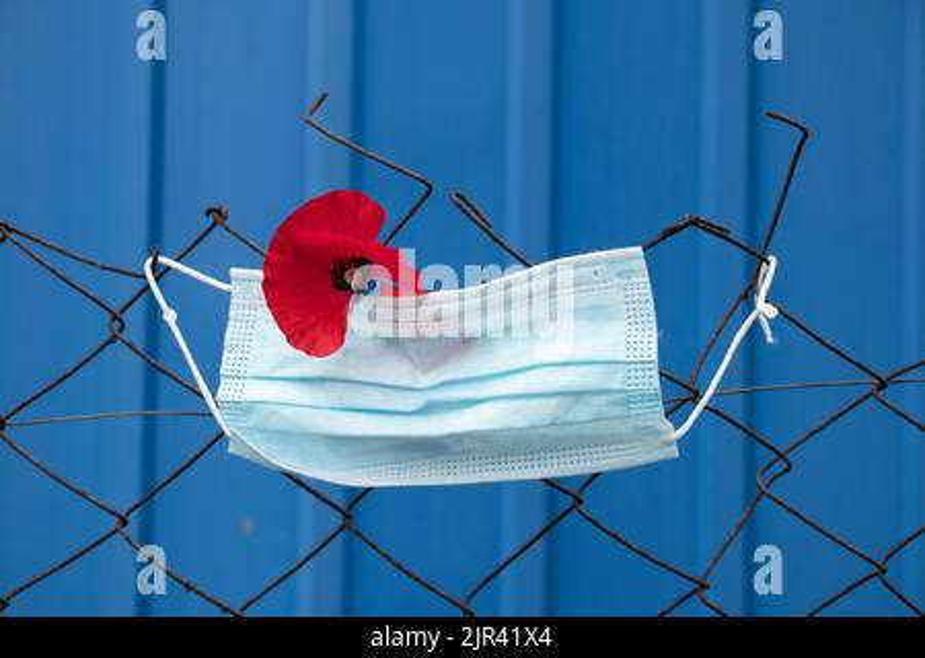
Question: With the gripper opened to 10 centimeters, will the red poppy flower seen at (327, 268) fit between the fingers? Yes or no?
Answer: Yes.

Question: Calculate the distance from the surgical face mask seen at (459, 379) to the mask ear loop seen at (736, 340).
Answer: 11.1 centimeters.

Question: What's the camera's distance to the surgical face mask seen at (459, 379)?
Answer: 60.0 centimeters.

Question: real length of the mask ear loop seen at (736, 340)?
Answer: 8.2 centimeters.

